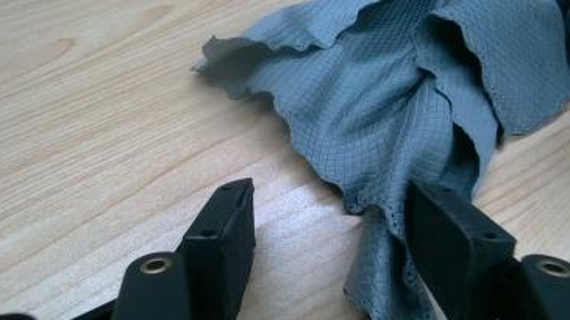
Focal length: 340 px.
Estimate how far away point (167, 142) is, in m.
0.130
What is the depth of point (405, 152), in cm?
9.4
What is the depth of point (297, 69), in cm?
11.4
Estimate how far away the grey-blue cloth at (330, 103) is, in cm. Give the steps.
Real size ≈ 10.4 cm
Opposite edges: (207, 43), (480, 178)
Size in pixels = √((480 − 207)² + (178 − 43)²) = 305 px
Depth = focal length × real size / size in pixels = 340 × 10.4 / 305 = 11.6 cm
